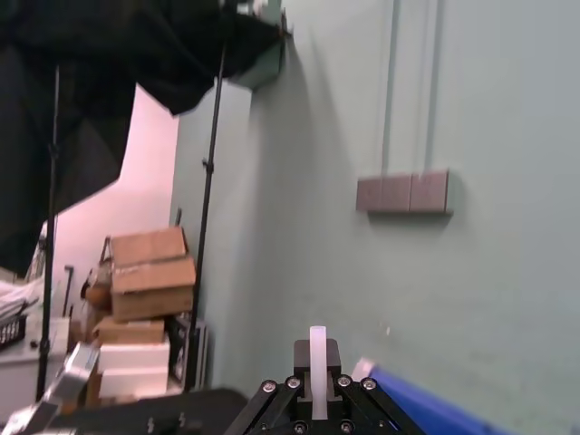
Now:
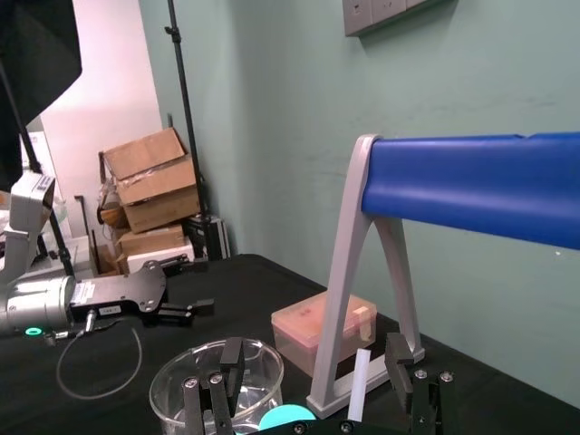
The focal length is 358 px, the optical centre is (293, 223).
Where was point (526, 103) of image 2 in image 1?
[501, 317]
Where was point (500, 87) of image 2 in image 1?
[480, 296]
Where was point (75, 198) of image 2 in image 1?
[65, 268]
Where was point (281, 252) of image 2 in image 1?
[258, 376]
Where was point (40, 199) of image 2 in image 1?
[86, 376]
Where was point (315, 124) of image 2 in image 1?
[316, 269]
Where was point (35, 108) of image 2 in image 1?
[68, 201]
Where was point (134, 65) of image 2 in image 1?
[160, 160]
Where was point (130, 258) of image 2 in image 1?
[103, 348]
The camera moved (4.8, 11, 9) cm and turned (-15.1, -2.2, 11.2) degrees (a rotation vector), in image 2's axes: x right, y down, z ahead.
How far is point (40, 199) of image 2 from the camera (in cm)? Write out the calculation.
Same point in image 1: (86, 376)
Lens distortion: small
Without the rotation = (86, 376) rotated by (15.1, 2.2, -11.2) degrees = (141, 304)
Parallax in y = 304 - 199 = 105 px
Pixels from centre = 304 - 223 = 81 px
Depth = (focal length * move down - pixels from centre * move ahead) / parallax = (358 * 11 - 81 * 9) / 105 = (3938 - 729) / 105 = 3209 / 105 = 30.6 cm
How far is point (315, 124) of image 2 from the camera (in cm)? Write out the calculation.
Same point in image 1: (316, 269)
Lens distortion: small
Without the rotation = (316, 269) rotated by (15.1, 2.2, -11.2) degrees = (329, 168)
Parallax in y = 168 - 124 = 44 px
Pixels from centre = 168 - 223 = -55 px
Depth = (focal length * move down - pixels from centre * move ahead) / parallax = (358 * 11 - (-55) * 9) / 44 = (3938 - (-495)) / 44 = 4433 / 44 = 100.8 cm
